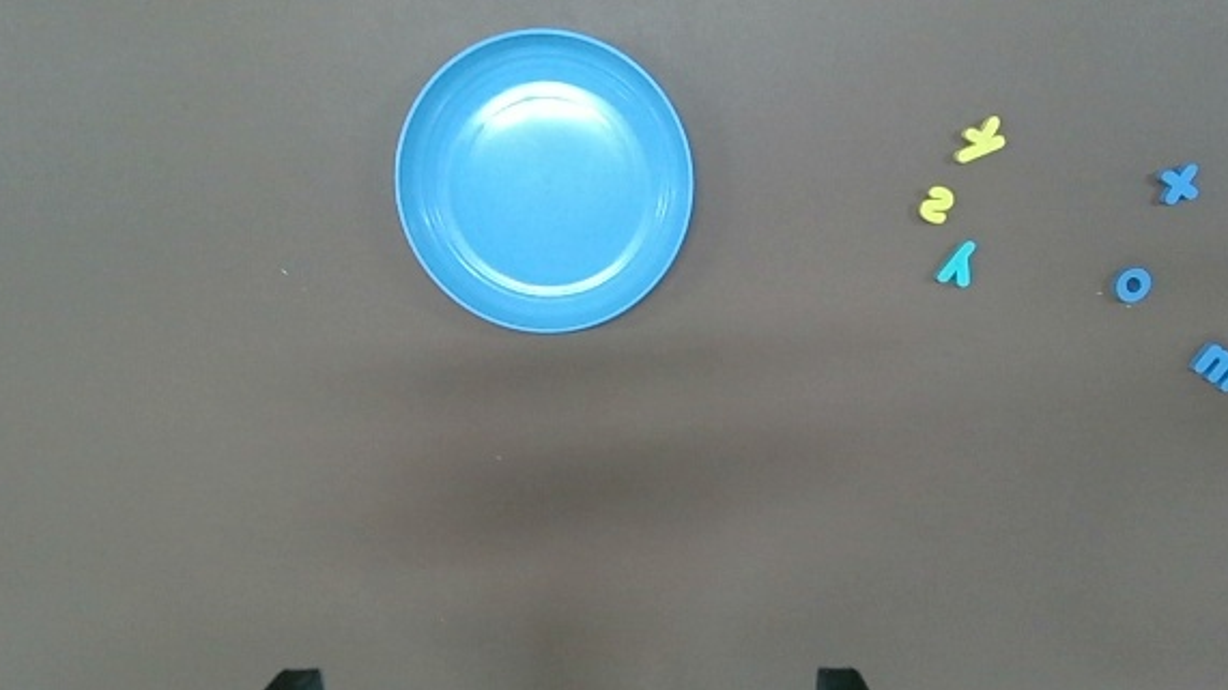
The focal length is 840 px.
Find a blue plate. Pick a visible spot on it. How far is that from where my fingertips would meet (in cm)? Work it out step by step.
Where the fingertips would meet: pixel (573, 687), depth ≈ 16.4 cm
Blue plate: pixel (545, 185), depth ≈ 57.1 cm
Ahead = object depth - fingertip depth = 57.1 - 16.4 = 40.7 cm
Right of the fingertips ≈ -4.5 cm
Down from the fingertips ≈ -19.0 cm
Distance = sqrt(ahead^2 + right^2 + down^2) = sqrt(40.7^2 + (-4.5)^2 + (-19.0)^2) = 45.1 cm
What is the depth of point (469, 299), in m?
0.58
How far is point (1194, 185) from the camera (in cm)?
58.4
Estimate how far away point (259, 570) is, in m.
0.65
